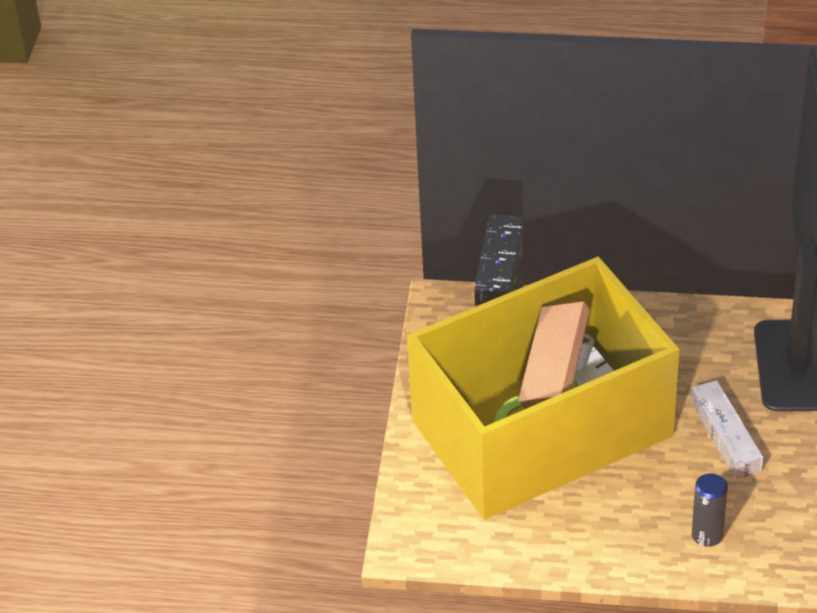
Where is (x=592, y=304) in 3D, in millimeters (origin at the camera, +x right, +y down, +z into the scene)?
(327, -4, 3884)

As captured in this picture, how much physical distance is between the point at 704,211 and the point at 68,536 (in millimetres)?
1659

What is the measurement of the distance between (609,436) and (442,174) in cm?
73.8

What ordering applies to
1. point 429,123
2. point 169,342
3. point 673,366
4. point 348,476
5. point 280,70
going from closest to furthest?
point 673,366 → point 429,123 → point 348,476 → point 169,342 → point 280,70

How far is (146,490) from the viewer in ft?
16.35

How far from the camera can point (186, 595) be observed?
4.77 meters

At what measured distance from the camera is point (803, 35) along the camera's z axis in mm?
4845

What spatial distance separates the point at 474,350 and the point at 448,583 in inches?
16.95

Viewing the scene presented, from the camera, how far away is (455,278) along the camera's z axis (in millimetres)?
4409

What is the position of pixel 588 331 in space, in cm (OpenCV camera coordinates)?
(32.4, 4.5, 392.8)

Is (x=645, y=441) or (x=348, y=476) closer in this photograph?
(x=645, y=441)

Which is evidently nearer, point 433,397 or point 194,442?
point 433,397

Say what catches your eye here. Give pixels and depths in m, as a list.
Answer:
- box (554,353): 3.707 m

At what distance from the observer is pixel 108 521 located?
4.92m

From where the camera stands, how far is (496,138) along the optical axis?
4132mm

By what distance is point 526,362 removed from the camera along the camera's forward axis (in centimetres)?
389.8

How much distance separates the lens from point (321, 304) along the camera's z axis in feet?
17.66

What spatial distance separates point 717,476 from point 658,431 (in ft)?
0.76
